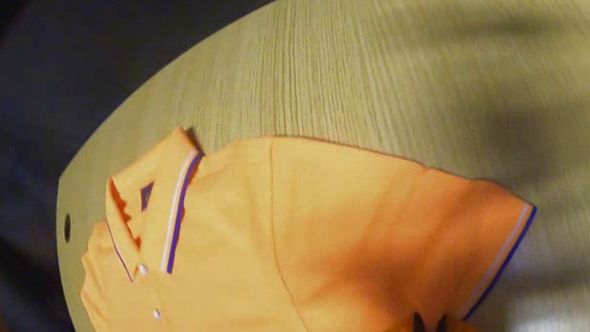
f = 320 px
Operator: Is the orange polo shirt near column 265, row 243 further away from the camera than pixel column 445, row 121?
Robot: yes
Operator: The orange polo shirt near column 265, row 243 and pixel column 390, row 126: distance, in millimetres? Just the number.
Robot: 98
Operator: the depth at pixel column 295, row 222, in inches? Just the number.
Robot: 6.8
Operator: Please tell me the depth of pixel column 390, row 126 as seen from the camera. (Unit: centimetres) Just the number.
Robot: 15.8
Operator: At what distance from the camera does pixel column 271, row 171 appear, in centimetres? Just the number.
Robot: 18.3
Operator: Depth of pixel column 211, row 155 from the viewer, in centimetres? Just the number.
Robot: 22.8
